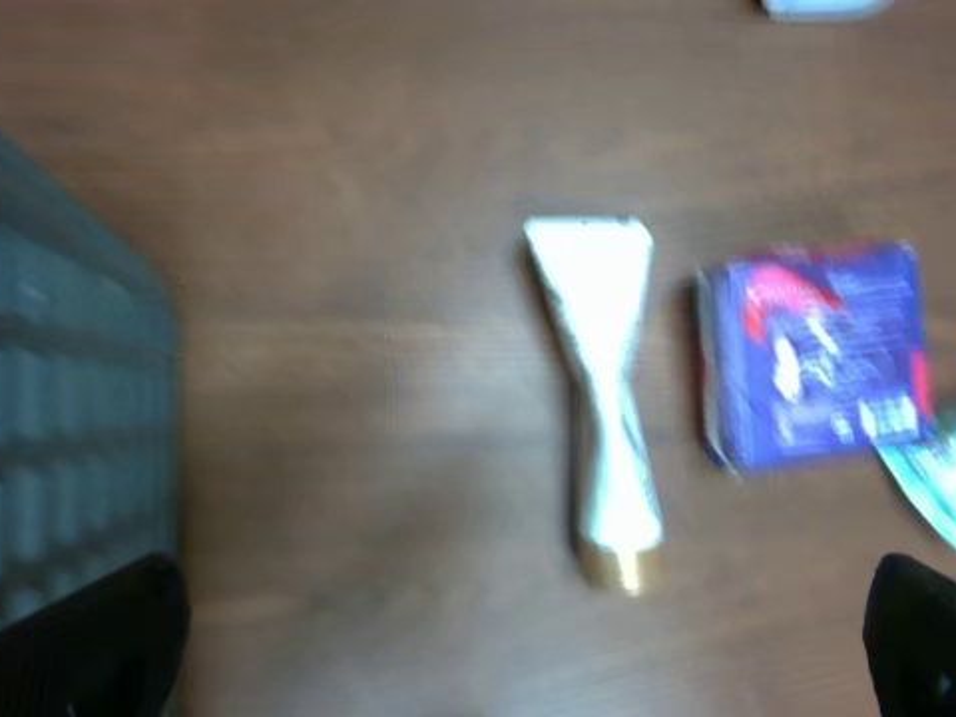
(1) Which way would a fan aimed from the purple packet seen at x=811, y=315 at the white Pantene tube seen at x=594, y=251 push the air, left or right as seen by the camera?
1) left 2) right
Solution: 1) left
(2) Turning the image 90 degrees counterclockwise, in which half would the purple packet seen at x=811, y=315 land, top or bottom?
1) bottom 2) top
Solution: 2) top
